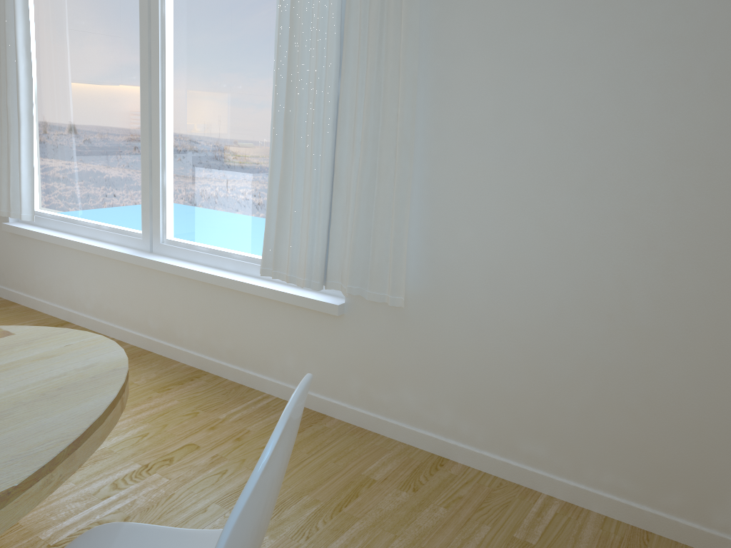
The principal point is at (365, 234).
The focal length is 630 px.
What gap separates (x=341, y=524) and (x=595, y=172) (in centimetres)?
146

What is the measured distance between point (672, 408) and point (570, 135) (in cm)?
97

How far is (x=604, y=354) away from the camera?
2.19 metres

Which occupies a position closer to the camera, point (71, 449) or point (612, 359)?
point (71, 449)

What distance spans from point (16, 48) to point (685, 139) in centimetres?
367

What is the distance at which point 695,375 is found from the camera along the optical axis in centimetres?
203

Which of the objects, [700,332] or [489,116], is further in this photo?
[489,116]

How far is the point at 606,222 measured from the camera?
2127 millimetres

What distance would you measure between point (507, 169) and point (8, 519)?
1816 millimetres

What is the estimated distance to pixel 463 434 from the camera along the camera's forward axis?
8.28 ft

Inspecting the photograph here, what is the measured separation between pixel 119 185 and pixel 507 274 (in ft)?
7.89

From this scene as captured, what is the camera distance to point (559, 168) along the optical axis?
7.19 feet

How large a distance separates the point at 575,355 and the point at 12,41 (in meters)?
3.65

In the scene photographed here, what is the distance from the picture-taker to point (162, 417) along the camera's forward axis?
279cm

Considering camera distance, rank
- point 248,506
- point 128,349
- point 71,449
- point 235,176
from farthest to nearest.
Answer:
point 128,349 > point 235,176 > point 71,449 > point 248,506

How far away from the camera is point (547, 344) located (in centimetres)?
229

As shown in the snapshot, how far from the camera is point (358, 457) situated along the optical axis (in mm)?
2540

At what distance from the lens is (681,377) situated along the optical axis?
2058mm

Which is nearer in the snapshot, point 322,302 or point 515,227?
point 515,227

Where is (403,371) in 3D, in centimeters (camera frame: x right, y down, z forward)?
(16, 57, 264)

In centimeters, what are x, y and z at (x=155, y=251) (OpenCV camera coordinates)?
(-117, 10, 352)

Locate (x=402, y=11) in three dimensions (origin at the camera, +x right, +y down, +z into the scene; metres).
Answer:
(0.14, -0.83, 2.36)

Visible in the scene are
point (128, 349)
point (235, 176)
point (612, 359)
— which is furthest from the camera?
point (128, 349)
